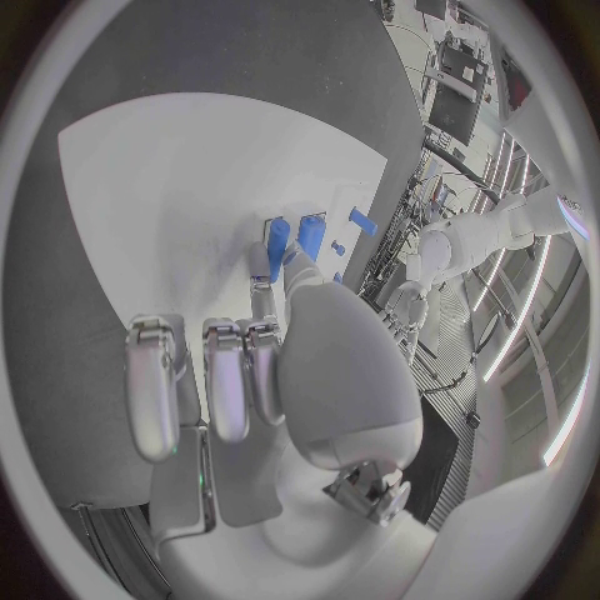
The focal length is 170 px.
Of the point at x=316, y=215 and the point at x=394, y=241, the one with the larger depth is the point at x=394, y=241.
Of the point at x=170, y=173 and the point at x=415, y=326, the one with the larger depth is the point at x=415, y=326.
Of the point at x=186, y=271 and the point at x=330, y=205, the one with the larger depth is the point at x=330, y=205.
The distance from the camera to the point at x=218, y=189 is 3.6 inches.
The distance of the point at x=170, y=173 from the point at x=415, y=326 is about 16.5 inches.
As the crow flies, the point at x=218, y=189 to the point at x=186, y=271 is 2.0 inches.
